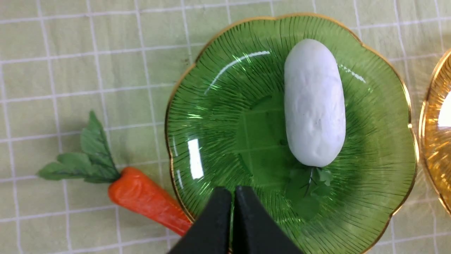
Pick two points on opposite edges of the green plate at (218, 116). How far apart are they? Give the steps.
True span ≈ 24.7 cm
Edge pixels: (172, 94), (416, 164)
Span in pixels = √((416 - 172)² + (164 - 94)²) = 254 px
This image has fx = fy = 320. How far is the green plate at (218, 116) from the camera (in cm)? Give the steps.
Depth = focal length × true span / span in pixels = 320 × 24.7 / 254 = 31.1 cm
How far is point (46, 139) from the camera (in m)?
0.32
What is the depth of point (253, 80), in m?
0.34
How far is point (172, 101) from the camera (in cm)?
29.5
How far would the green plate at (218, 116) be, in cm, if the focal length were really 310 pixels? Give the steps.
Depth = focal length × true span / span in pixels = 310 × 24.7 / 254 = 30.1 cm
